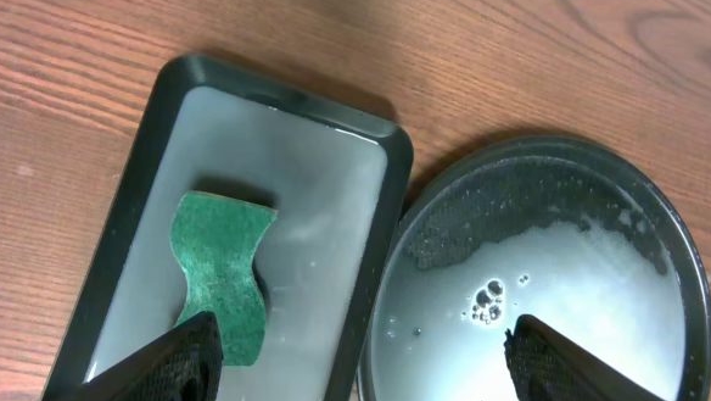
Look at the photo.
Operator: In three-dimensional space, how far apart are pixel (453, 195) and pixel (620, 276)? I need it in inches.
Robot: 7.6 inches
Operator: Tell which is farther away: pixel (335, 256) or pixel (673, 221).
Robot: pixel (673, 221)
Operator: how far past pixel (14, 283) is pixel (620, 276), depth-wise
I need it in inches.
Robot: 4.2 inches
Operator: Distance from camera to pixel (552, 45): does it exceed 7 inches? Reply YES or NO.
Robot: YES
